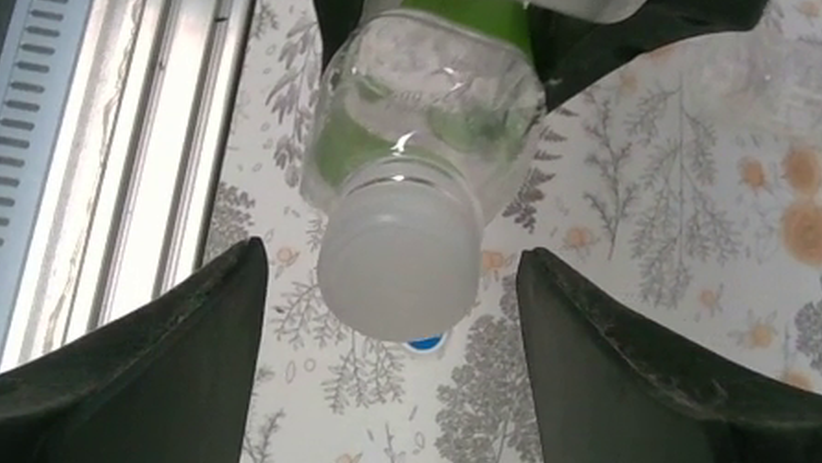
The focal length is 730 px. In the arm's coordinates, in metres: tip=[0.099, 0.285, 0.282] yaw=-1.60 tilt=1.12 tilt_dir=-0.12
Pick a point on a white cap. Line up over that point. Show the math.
White cap: at (400, 249)
Spot straight below the gripper: (389, 261)
Offset right in the image: about 0.001 m
Offset up in the image: about 0.001 m
Image right, in the arm's axes = (cos(yaw), sin(yaw)) = (cos(-1.60), sin(-1.60)) = (-0.029, -1.000)
Image up, in the arm's axes = (-sin(yaw), cos(yaw)) = (1.000, -0.029)
Move = offset right * image right + offset up * image up = 0.001 * (-0.029, -1.000) + 0.001 * (1.000, -0.029) = (0.001, -0.001) m
Target = tip + move = (0.099, 0.285) + (0.001, -0.001) = (0.100, 0.284) m
Length of the move = sqrt(0.001^2 + (-0.001)^2) = 0.001 m
Lined up before the move (within 0.02 m)? 0.001 < 0.02, so yes
